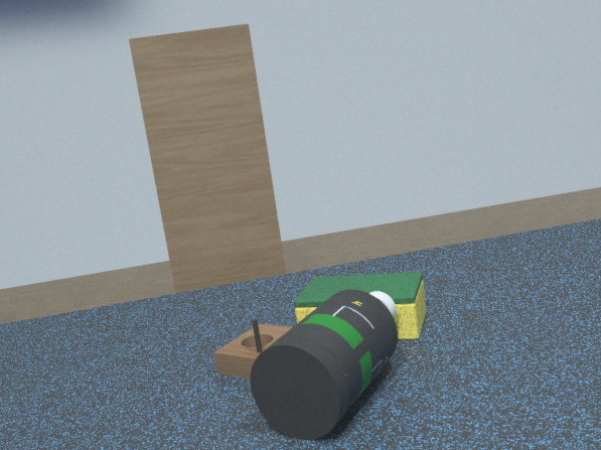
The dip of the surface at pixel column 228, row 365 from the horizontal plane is 90 deg.
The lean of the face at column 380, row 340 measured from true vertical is 11 deg.
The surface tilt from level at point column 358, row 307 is 29 deg.
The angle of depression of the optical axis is 12 deg.
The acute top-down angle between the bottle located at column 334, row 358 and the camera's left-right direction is 62 deg.
